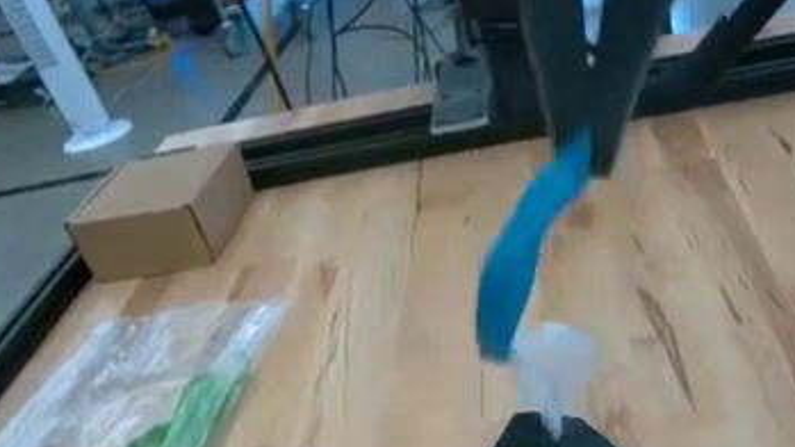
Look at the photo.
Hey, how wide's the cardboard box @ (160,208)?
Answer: 146 millimeters
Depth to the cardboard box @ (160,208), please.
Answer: 542 millimeters
